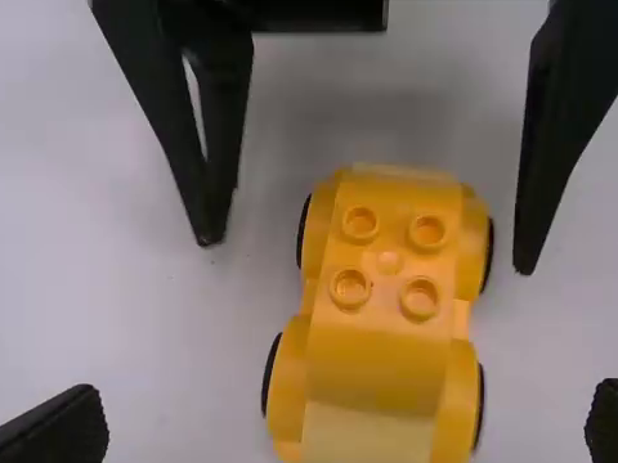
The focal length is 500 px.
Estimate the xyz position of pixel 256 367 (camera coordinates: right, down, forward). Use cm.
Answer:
(-1.7, 4.5, 16.9)

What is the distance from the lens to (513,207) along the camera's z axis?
0.599 ft

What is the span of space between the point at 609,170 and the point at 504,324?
7.7 centimetres

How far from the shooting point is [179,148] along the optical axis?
5.80 inches

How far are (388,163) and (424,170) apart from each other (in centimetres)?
1.4

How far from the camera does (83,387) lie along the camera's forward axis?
0.304ft

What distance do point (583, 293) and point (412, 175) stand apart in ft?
0.27

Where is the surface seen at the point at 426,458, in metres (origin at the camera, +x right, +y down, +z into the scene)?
(0.029, 0.056, 0.123)

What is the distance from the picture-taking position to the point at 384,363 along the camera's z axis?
0.12 meters

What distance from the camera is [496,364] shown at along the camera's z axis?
0.16 metres

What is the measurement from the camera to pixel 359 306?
117 mm

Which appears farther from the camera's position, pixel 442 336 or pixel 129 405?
pixel 129 405

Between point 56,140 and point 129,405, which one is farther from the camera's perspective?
point 56,140

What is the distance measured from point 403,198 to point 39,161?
6.36 inches

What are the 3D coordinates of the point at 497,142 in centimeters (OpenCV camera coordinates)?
(7.5, -3.6, 19.5)

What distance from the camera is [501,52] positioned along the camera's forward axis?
8.39 inches

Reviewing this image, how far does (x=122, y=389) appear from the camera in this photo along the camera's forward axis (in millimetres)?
171

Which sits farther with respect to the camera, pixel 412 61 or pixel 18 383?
pixel 412 61

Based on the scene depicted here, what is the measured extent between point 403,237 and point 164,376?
0.10 metres

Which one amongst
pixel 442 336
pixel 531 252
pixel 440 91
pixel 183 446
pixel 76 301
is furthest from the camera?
pixel 440 91

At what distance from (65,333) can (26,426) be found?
4.44 inches

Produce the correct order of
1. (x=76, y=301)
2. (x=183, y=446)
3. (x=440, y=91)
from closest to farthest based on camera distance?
(x=183, y=446), (x=76, y=301), (x=440, y=91)

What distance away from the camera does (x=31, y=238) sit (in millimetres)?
198
